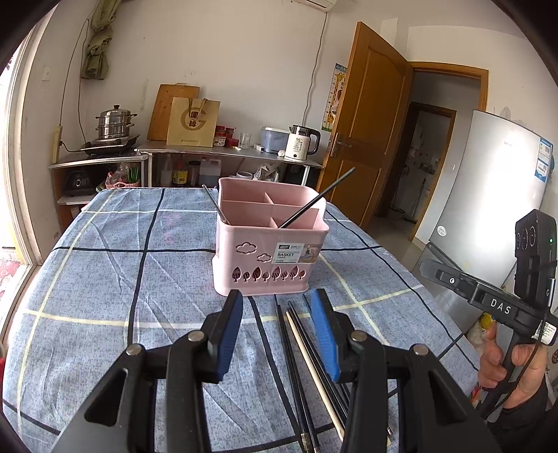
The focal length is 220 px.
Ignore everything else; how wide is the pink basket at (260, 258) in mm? 140
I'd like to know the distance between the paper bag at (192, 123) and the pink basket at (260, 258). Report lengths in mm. 1237
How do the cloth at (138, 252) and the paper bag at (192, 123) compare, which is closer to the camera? cloth
